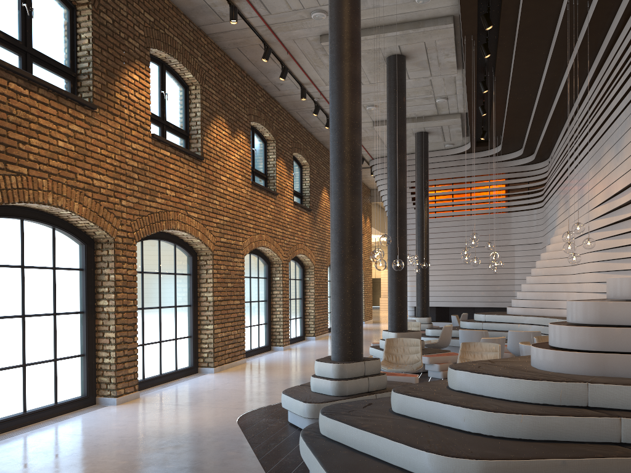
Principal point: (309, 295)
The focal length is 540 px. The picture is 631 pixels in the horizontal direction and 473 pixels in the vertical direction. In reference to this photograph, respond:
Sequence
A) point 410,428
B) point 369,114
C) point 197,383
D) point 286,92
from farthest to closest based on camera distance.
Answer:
point 369,114
point 286,92
point 197,383
point 410,428

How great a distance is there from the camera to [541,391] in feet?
12.1

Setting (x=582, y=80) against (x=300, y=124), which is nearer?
(x=582, y=80)

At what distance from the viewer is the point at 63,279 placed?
270 inches

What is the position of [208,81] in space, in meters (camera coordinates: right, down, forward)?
(-1.83, -3.89, 9.88)

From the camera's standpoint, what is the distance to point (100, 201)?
23.0 ft

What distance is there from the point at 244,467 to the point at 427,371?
6.00 m

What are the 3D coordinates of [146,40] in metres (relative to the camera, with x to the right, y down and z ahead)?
(-2.39, -3.76, 8.00)

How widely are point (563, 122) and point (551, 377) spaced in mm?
10992

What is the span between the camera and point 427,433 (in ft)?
12.1

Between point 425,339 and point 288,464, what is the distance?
8.76 metres

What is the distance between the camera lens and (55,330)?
6.72 m

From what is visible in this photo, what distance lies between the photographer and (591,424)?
341cm

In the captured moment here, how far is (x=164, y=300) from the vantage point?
9.10 meters

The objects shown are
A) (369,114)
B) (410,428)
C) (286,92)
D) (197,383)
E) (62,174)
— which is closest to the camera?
(410,428)

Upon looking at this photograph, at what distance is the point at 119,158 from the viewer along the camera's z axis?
24.2 feet

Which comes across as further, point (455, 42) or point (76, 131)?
point (455, 42)

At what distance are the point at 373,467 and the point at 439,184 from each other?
16088 mm

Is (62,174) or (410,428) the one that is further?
(62,174)

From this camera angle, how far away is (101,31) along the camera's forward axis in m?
7.02

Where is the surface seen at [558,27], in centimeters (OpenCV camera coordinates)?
(392, -421, 854)

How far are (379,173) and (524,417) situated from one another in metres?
16.5

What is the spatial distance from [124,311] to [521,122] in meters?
11.2
